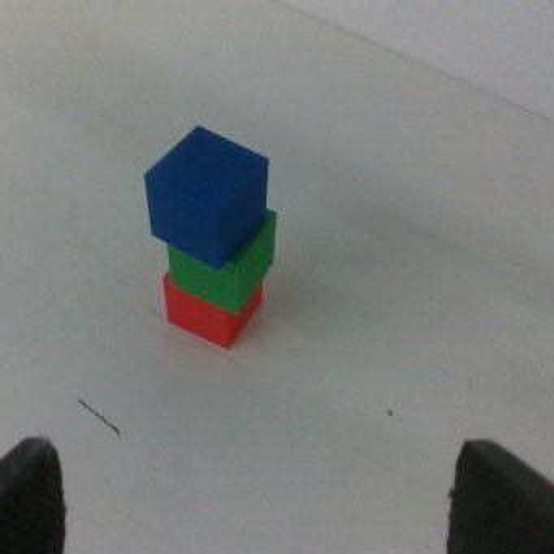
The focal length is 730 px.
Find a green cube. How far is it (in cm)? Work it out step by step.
Position in the image: (226, 285)
Edges: (179, 288), (273, 254)
Span in the image = √((273 - 179)² + (288 - 254)²) = 100 px
Physical span ≈ 6.4 cm
Depth = focal length × physical span / span in the image = 730 × 6.4 / 100 = 46.7 cm
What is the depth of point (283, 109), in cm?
66.3
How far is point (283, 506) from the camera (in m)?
0.440
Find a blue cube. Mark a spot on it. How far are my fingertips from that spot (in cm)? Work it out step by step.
Where the fingertips would meet: pixel (255, 494), depth ≈ 11.9 cm
Blue cube: pixel (208, 179), depth ≈ 40.2 cm
Forward = object depth - fingertip depth = 40.2 - 11.9 = 28.3 cm
Right of the fingertips ≈ -0.8 cm
Down from the fingertips ≈ -9.6 cm
Distance = √(forward² + right² + down²) = √(28.3² + (-0.8)² + (-9.6)²) = 29.9 cm
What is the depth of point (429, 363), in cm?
50.0
